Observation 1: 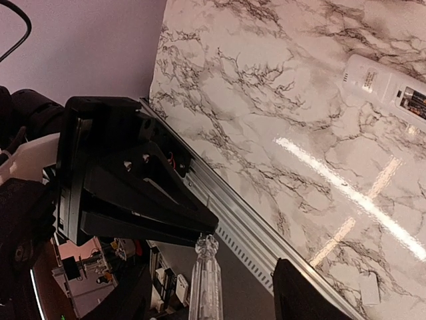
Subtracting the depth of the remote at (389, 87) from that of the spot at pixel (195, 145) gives 32.8 cm.
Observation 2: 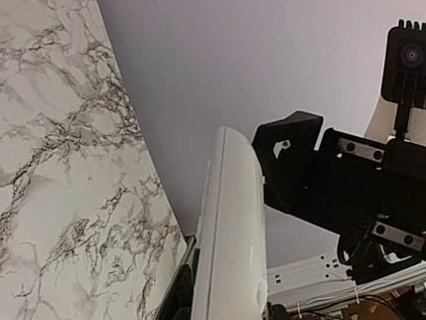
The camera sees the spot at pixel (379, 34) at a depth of 63.2 cm.
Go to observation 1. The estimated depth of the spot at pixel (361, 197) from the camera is 23.7 cm.
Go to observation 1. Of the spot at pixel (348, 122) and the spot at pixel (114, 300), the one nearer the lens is the spot at pixel (114, 300).
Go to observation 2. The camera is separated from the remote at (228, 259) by 8.7 cm.
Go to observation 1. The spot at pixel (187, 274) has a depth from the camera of 66.4 cm.
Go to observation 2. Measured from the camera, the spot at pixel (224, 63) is 70.6 cm away.
